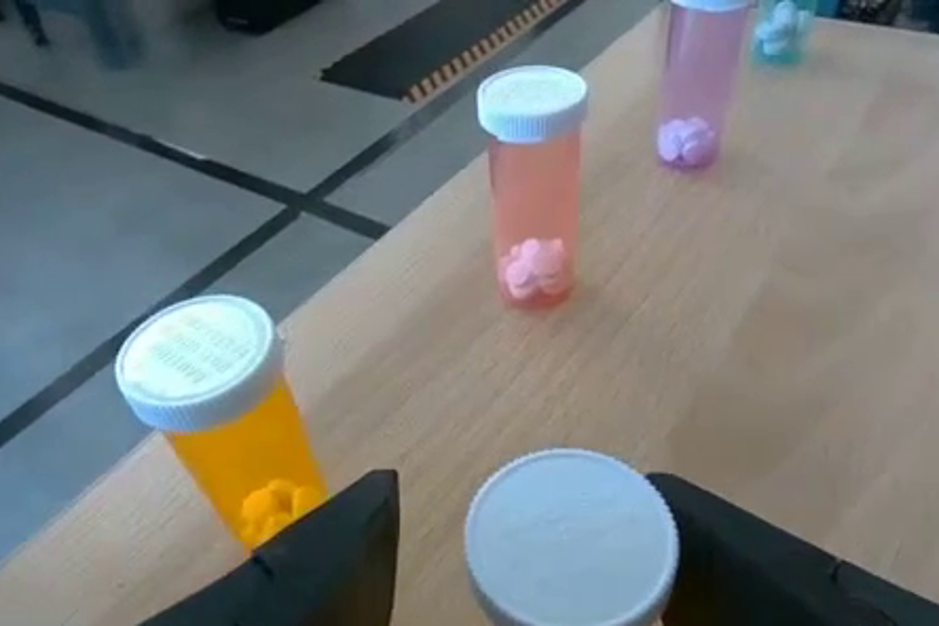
**Question:** Which direction, right or left, should a viewer glance to move from the light pink bottle @ (529, 191) over to the deep pink bottle @ (701, 85) in this picture?
**Answer:** Right.

**Question:** Suppose the orange bottle @ (214, 413) stays put and the deep pink bottle @ (701, 85) is blown away from it. Would the deep pink bottle @ (701, 85) drift to the right in the photo?
**Answer:** Yes.

**Question:** With y pointing up, when moving the mouse from the deep pink bottle @ (701, 85) to the light pink bottle @ (529, 191), is the vertical offset positive or negative?
**Answer:** Negative.

**Question:** A rope from the camera is just long enough to reach the orange bottle @ (214, 413). Would it reach the light pink bottle @ (529, 191) too?
**Answer:** No.

